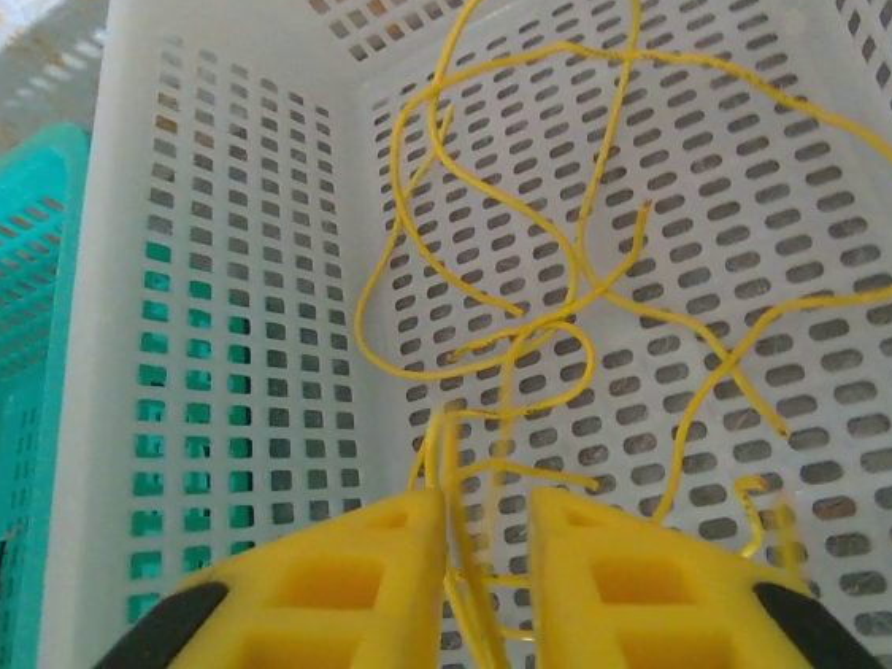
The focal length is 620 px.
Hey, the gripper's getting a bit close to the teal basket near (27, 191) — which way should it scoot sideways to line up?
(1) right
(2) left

2

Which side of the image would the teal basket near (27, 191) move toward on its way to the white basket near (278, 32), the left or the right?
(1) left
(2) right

2

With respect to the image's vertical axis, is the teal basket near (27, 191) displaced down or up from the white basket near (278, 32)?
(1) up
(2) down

2

